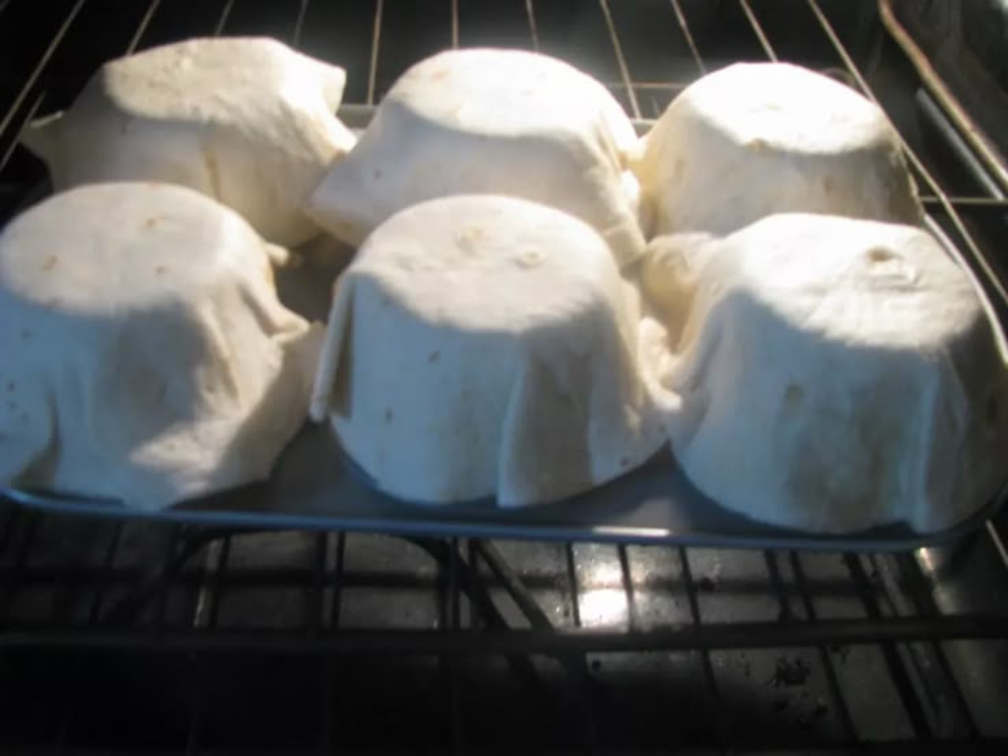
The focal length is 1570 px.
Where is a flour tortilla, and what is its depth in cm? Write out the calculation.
Location: (486, 358)
Opposite edges: (333, 303), (662, 423)
Apparent span = sqrt((662 - 333)^2 + (423 - 303)^2) = 350 px
True span ≈ 10.0 cm
Depth = focal length * true span / apparent span = 1570 * 10.0 / 350 = 44.9 cm
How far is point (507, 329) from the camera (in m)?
0.433
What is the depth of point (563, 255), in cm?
45.9
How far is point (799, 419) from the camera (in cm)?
43.9
